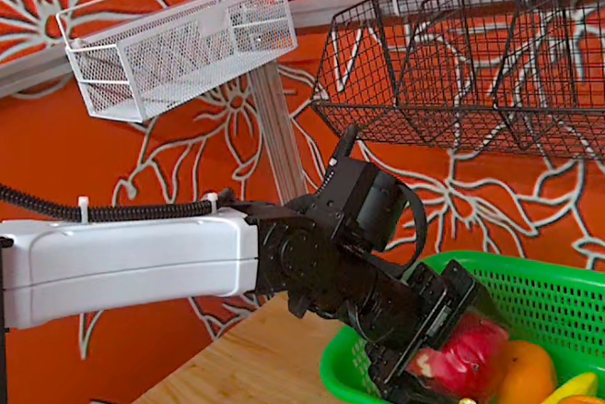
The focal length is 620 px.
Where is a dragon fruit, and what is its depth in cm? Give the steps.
Position in the image: (471, 354)
Endpoints: (443, 392), (489, 320)
Span in the image = √((489 − 443)² + (392 − 320)²) = 85 px
True span ≈ 7.6 cm
Depth = focal length × true span / span in the image = 620 × 7.6 / 85 = 55.4 cm
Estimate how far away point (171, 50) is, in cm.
73.0
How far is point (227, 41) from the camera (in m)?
0.794
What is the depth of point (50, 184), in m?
0.782
